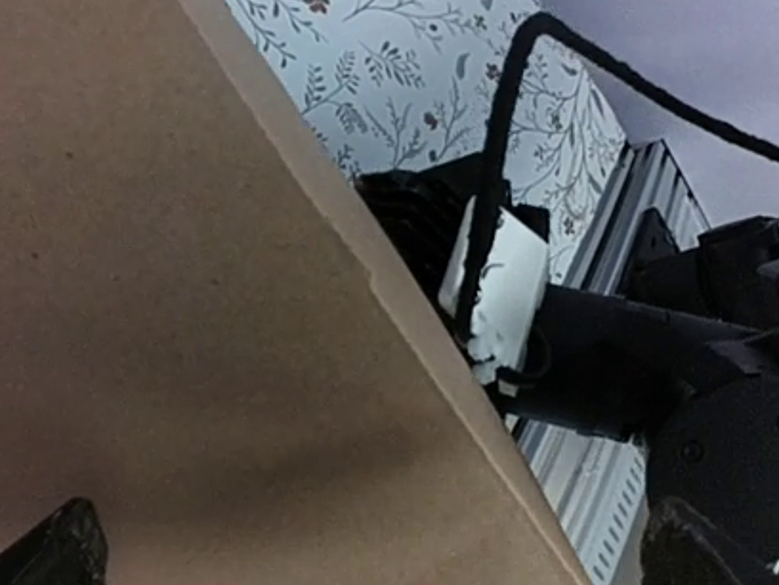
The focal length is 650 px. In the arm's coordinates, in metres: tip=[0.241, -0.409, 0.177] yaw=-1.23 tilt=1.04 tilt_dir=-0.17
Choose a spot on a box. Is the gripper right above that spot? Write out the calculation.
Box: pixel (79, 266)
Where the gripper would land: (262, 531)
Error right in the picture ~ -0.042 m
Error up in the picture ~ 0.046 m
Picture right, in the arm's axes = (cos(yaw), sin(yaw)) = (cos(-1.23), sin(-1.23)) = (0.334, -0.942)
Picture up, in the arm's axes = (-sin(yaw), cos(yaw)) = (0.942, 0.334)
Move = error right * picture right + error up * picture up = -0.042 * (0.334, -0.942) + 0.046 * (0.942, 0.334) = (0.029, 0.055) m
Target = tip + move = (0.241, -0.409) + (0.029, 0.055) = (0.270, -0.354) m
Distance to move = sqrt(0.029**2 + 0.055**2) = 0.062 m
Lined up (within 0.02 m)? 0.062 >= 0.02, so no
